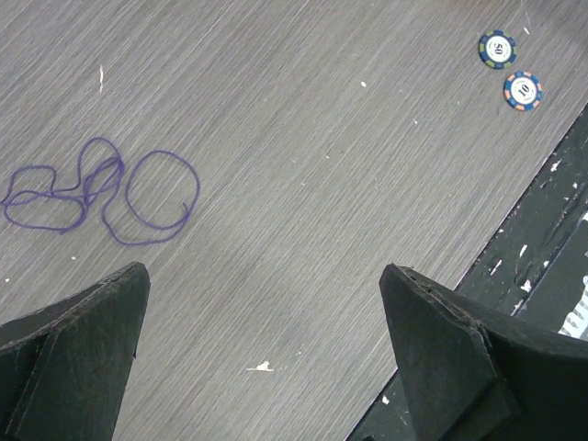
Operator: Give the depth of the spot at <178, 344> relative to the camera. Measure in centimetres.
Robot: That's 33.8 cm.
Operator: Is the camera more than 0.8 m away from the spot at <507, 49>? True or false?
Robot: false
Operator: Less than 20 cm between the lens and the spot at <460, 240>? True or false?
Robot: false
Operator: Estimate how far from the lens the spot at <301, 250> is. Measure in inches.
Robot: It's roughly 14.2 in from the lens.
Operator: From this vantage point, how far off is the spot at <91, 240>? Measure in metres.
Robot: That's 0.334 m.
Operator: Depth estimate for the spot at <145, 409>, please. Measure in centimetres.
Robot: Roughly 33.0 cm.
